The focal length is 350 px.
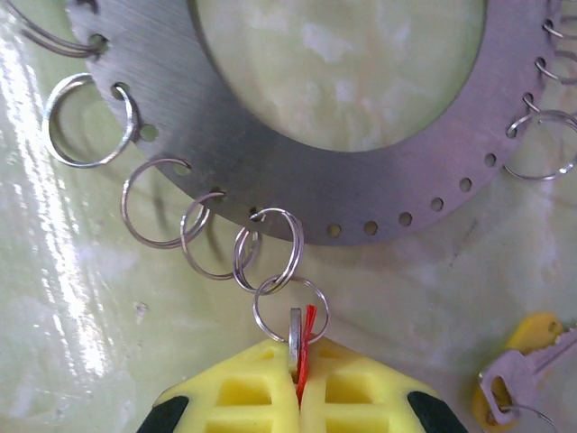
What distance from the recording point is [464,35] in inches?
4.20

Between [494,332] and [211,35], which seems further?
[494,332]

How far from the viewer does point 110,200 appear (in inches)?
3.62

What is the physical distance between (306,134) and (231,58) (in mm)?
29

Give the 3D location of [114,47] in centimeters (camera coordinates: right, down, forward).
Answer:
(-4.4, -4.2, 8.7)

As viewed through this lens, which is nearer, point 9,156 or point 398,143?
point 9,156

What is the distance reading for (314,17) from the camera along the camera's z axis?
96mm

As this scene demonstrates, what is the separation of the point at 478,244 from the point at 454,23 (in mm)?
71

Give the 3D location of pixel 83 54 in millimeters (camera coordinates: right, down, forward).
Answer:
(-51, -40, 85)

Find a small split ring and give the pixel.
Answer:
(290, 310)

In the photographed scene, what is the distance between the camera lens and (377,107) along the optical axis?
0.341 ft

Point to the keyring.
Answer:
[298, 241]

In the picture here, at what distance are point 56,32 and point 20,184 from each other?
0.04 m

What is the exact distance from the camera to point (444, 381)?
0.407 ft

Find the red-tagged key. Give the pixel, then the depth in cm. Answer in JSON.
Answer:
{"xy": [295, 338], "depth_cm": 7.9}

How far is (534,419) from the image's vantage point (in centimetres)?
13.6

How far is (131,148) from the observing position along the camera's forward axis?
9.1 centimetres

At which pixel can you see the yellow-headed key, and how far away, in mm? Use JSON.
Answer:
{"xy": [509, 371], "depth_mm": 124}

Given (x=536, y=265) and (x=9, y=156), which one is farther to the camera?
(x=536, y=265)

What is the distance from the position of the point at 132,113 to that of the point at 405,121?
78 millimetres

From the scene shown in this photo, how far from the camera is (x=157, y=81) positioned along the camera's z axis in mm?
90
